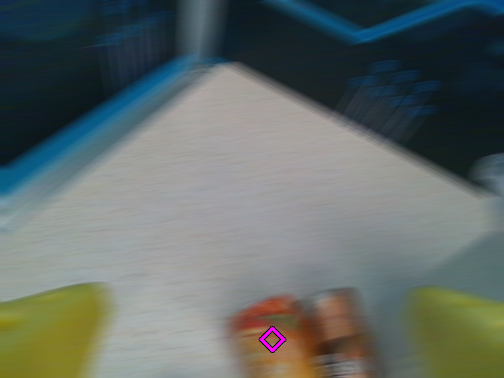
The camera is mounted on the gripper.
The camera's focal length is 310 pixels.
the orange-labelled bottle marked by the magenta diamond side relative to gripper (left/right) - right
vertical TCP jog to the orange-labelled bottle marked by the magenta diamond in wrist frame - down 7 inches
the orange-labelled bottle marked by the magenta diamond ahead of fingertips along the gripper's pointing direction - 5 inches
